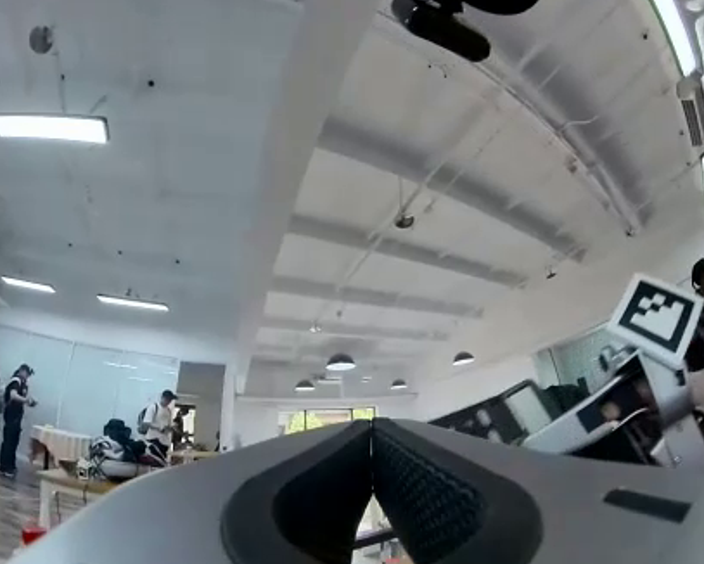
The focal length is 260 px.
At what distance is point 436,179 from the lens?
301.1 cm

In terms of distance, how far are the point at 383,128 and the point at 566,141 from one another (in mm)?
2017

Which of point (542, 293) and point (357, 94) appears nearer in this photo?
point (357, 94)

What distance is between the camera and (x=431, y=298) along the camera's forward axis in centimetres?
597.8

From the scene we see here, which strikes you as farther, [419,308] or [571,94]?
[419,308]

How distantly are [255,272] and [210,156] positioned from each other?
6.160 feet

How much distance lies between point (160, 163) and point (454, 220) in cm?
409.1

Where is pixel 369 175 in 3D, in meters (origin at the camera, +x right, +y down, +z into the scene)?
(0.203, -1.328, 3.133)

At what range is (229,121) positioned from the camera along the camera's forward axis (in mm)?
2408

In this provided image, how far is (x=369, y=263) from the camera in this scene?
15.310 ft

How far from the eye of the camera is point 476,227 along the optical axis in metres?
3.956

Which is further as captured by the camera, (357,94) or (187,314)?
(187,314)

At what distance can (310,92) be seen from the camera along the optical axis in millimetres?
860

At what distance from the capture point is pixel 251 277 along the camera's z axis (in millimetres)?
1941

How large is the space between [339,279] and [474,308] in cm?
382.7

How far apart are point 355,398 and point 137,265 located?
6.297 m

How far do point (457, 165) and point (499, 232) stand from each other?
181.6cm

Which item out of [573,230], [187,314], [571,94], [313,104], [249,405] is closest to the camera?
[313,104]

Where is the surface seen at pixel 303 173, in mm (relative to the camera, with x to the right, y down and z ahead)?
(-231, -509, 1184)

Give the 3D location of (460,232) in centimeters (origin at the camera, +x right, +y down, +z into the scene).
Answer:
(179.3, -83.4, 407.8)

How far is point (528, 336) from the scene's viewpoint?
17.275 ft

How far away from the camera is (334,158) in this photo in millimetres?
2904

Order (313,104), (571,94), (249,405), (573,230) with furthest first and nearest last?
1. (249,405)
2. (573,230)
3. (571,94)
4. (313,104)
